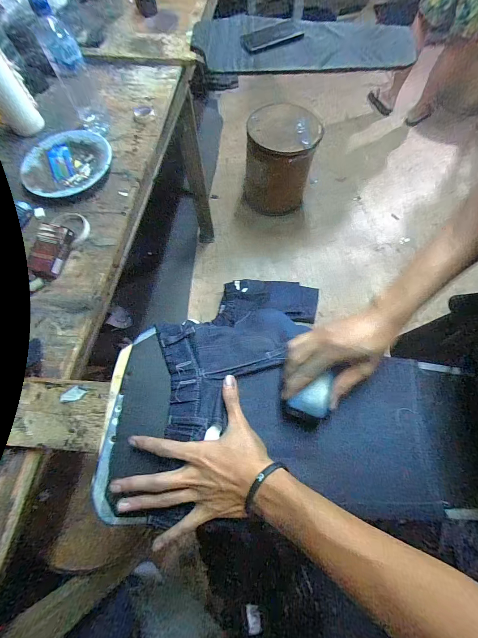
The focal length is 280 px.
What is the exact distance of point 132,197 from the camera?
609 mm

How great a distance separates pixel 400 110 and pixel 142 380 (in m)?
2.680

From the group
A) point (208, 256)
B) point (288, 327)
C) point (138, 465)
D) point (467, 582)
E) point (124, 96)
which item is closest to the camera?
point (467, 582)

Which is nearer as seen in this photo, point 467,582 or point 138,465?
point 467,582

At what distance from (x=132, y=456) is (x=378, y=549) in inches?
11.09

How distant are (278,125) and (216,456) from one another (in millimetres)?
1504

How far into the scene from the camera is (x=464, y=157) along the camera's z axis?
1.824 metres

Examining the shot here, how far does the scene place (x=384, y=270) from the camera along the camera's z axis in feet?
4.812

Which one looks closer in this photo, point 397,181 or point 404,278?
point 404,278

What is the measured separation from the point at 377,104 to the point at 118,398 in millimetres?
2574

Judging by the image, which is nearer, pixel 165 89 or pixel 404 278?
pixel 404 278

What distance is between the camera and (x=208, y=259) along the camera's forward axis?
4.933 feet

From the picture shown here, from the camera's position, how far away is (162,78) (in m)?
0.780

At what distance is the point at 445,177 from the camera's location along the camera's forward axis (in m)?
1.778

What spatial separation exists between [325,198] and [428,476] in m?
1.672

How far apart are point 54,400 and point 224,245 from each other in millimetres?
1340

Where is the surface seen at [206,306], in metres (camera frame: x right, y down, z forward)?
(-0.172, -0.065, 1.484)

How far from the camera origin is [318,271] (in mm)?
1497

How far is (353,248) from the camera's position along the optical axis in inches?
61.83

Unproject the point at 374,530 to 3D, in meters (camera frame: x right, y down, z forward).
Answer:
(0.125, 0.195, 0.258)

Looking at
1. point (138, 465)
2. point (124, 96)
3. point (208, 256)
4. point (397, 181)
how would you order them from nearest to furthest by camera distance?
point (138, 465) → point (124, 96) → point (208, 256) → point (397, 181)

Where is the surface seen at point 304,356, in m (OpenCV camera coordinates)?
(0.081, 0.046, 0.345)

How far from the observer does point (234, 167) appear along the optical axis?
70.51 inches
